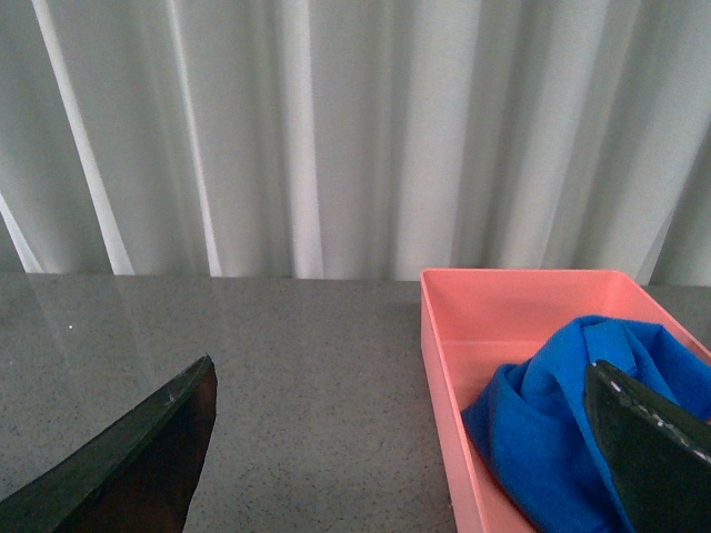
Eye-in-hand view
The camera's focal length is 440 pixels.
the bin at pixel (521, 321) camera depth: 57 cm
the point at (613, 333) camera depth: 35 cm
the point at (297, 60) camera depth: 56 cm
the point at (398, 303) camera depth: 66 cm
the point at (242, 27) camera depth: 57 cm
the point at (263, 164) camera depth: 67 cm
